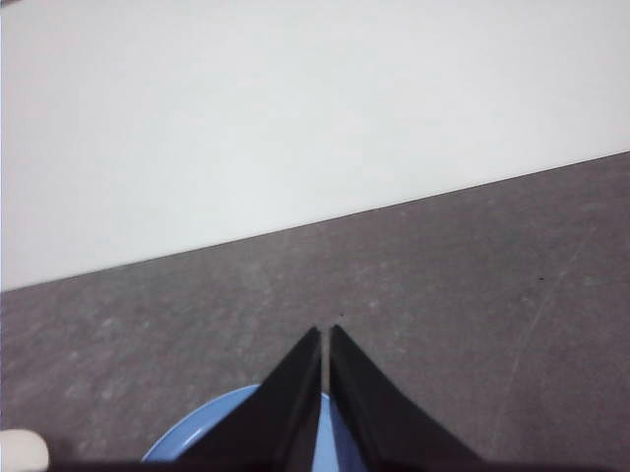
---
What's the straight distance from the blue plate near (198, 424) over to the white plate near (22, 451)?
They're about 0.195 metres apart.
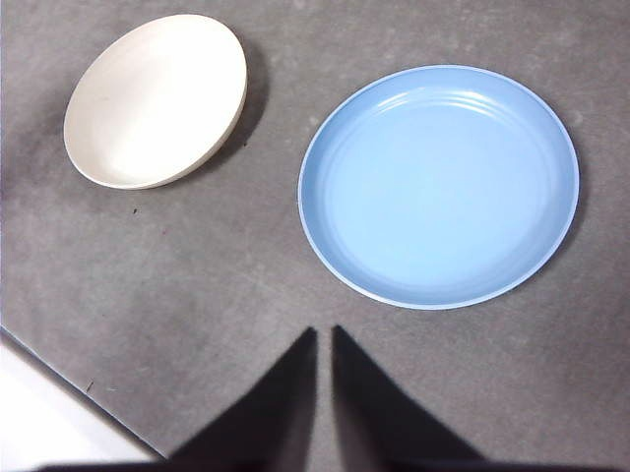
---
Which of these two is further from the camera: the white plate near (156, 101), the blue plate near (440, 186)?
The farther one is the white plate.
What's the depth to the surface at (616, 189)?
Estimated at 0.315 metres.
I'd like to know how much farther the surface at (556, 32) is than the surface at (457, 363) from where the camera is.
0.069 metres.
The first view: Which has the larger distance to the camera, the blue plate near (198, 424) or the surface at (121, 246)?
The surface at (121, 246) is the more distant one.
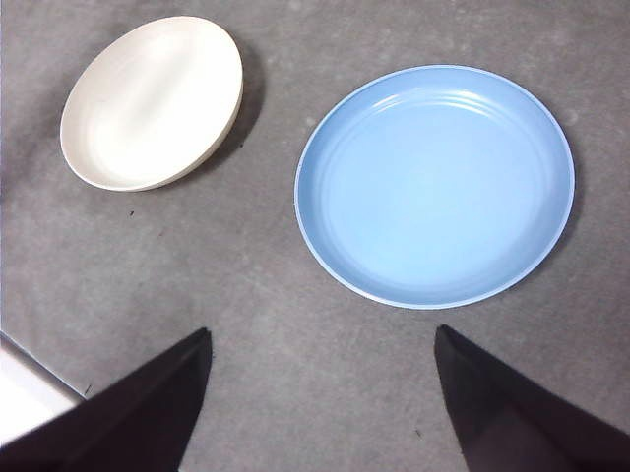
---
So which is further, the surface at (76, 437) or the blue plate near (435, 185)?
I think the blue plate near (435, 185).
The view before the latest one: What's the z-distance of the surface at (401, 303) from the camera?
Depth: 0.308 metres.
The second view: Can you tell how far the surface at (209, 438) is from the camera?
Its depth is about 0.072 metres.
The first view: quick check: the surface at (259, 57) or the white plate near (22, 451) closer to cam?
the white plate near (22, 451)
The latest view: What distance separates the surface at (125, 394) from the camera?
0.086 metres, roughly.
